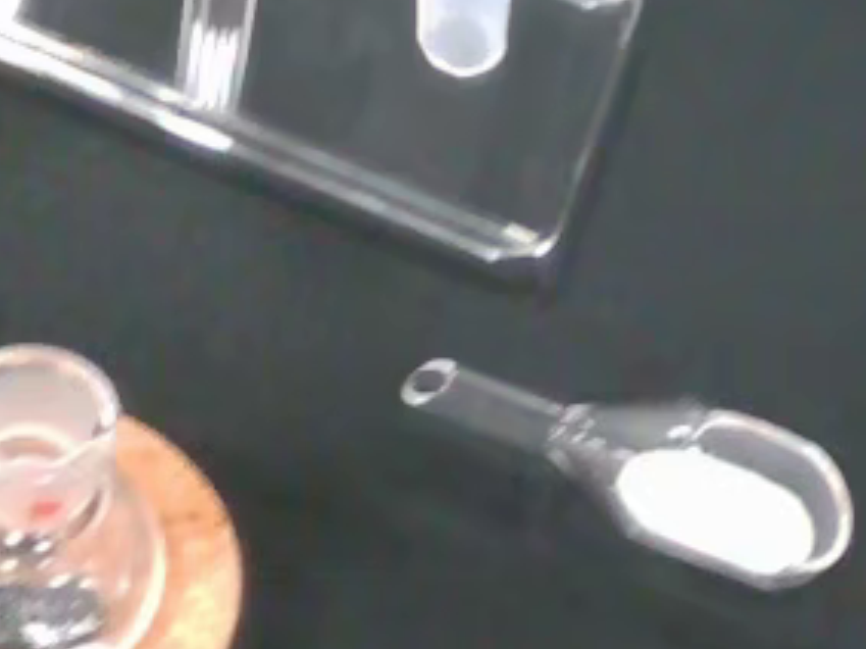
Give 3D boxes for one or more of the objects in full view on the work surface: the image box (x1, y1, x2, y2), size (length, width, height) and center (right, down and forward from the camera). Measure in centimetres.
- glass weighing funnel: [401, 358, 854, 591], [10.5, 3.1, 2.3], [4.5, 3.4, 42.4] cm

